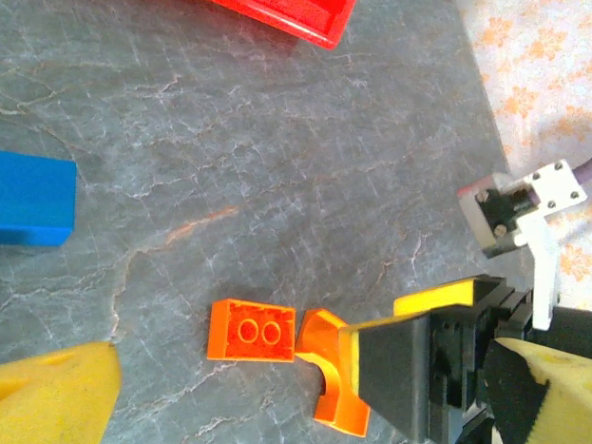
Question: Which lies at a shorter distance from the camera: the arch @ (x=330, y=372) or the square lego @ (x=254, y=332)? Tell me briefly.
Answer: The square lego is closest.

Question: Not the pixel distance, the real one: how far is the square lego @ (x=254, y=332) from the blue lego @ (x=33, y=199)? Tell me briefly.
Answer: Straight line: 12.7 cm.

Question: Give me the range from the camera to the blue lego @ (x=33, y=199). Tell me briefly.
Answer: That's 15.2 cm.

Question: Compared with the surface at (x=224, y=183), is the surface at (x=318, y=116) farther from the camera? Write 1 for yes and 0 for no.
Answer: 1

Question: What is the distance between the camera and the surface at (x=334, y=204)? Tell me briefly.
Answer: That's 31.7 cm.

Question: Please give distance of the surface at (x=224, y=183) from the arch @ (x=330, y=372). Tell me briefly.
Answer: Best guess: 14.5 cm.

